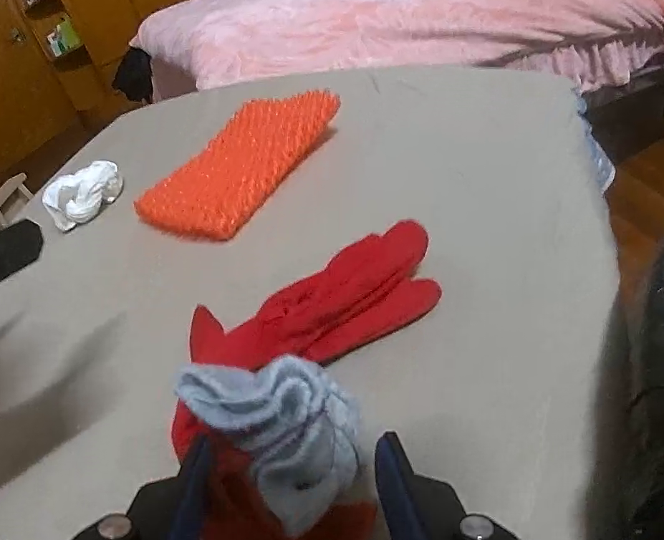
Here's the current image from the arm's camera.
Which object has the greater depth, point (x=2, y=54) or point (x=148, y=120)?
point (x=2, y=54)
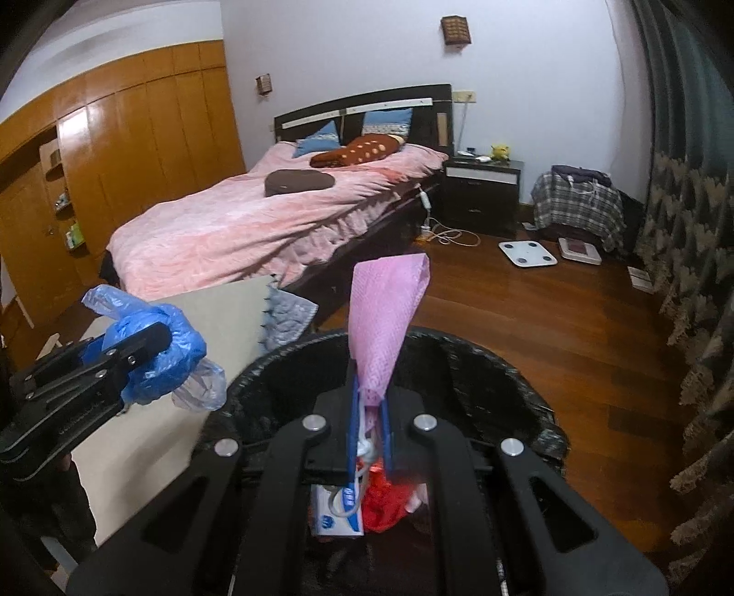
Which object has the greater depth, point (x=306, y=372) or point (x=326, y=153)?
point (x=326, y=153)
